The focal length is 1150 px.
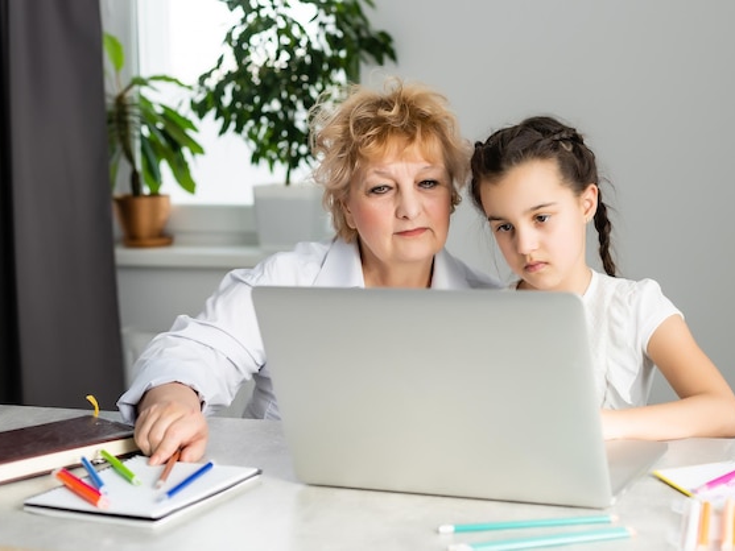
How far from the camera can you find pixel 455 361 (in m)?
1.11

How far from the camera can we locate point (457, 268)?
78.4 inches

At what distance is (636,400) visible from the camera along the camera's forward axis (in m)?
1.79

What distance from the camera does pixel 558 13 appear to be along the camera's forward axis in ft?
9.17

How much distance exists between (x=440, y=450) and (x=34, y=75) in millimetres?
2219

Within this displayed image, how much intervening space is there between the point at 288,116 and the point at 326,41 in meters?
0.22

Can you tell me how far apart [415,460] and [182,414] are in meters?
0.36

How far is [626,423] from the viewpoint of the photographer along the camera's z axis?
1.39 metres

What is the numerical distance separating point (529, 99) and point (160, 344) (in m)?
1.42

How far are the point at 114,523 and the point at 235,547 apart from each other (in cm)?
15

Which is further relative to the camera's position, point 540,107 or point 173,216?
point 173,216

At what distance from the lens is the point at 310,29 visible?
10.3ft

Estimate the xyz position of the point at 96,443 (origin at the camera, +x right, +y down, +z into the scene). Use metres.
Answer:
(-0.32, 0.20, 1.37)

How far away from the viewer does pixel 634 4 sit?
2.74m

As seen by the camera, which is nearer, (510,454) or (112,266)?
(510,454)

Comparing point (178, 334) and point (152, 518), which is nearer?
point (152, 518)

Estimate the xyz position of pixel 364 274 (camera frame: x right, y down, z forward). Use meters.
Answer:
(0.00, 0.00, 1.99)

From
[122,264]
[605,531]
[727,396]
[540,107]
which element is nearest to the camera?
[605,531]

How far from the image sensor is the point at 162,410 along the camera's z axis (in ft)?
4.68

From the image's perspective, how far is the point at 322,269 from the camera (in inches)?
77.6

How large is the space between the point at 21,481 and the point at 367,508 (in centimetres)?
41

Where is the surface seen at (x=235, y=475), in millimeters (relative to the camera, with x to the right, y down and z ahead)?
(-144, 219, 1259)

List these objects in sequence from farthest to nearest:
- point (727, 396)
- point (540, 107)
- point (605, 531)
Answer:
point (540, 107) → point (727, 396) → point (605, 531)
